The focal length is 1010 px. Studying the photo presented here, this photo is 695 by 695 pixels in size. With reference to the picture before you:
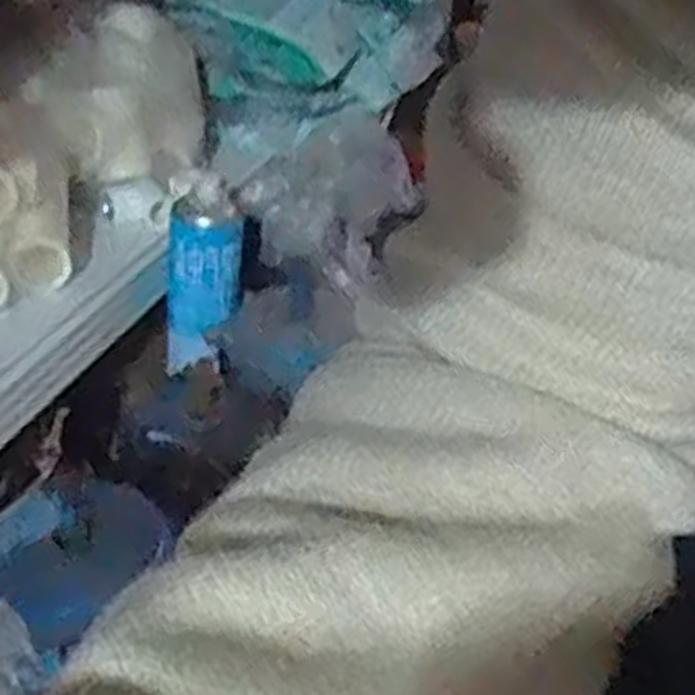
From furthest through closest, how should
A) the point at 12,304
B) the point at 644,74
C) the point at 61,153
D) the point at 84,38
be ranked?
1. the point at 84,38
2. the point at 61,153
3. the point at 12,304
4. the point at 644,74

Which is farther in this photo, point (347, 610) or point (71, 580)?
point (71, 580)

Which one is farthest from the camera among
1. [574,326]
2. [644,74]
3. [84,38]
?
[84,38]

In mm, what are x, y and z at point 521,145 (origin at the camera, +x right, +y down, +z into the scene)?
(43, -50, 246)

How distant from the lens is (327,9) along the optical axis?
1209 mm

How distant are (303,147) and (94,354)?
1.450 feet

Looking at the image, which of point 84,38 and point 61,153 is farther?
point 84,38

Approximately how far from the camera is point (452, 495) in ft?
0.744

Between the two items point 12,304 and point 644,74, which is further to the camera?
point 12,304

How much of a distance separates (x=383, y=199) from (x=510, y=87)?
0.751 meters

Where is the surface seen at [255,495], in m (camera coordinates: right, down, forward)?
(-0.021, 0.033, 0.228)

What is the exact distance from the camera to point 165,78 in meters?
1.046

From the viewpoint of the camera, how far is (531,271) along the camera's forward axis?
0.245 meters

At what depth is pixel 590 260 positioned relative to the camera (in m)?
0.241

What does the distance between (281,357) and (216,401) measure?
77mm

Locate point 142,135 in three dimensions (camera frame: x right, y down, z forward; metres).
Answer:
(-0.208, -0.215, 1.022)

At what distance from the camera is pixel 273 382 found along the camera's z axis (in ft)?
2.899

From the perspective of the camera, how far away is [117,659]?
183 millimetres

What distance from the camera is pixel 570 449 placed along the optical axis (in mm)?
242

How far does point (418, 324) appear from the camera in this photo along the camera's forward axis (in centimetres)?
26.9

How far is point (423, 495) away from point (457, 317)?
0.054 m

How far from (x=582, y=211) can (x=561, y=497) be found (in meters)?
0.068

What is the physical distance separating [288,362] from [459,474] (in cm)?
67.1
